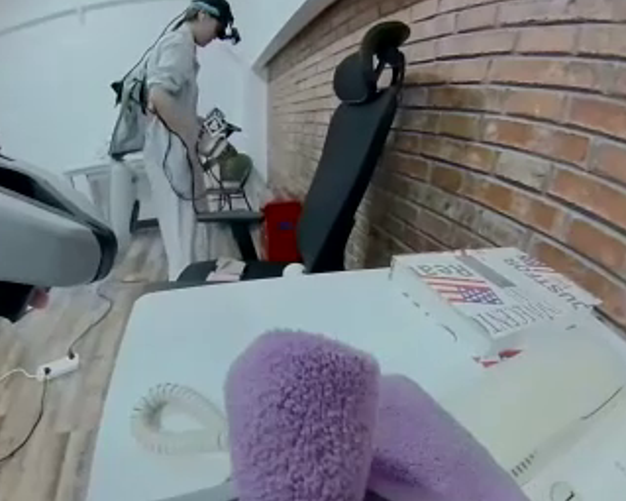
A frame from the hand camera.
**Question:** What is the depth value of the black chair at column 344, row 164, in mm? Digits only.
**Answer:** 661

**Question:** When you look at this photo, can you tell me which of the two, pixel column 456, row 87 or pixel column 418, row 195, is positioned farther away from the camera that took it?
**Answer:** pixel column 418, row 195

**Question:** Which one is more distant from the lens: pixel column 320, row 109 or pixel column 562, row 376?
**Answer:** pixel column 320, row 109

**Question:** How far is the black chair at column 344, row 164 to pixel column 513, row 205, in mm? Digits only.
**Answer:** 349

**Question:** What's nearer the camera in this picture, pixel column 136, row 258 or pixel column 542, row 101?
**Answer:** pixel column 542, row 101

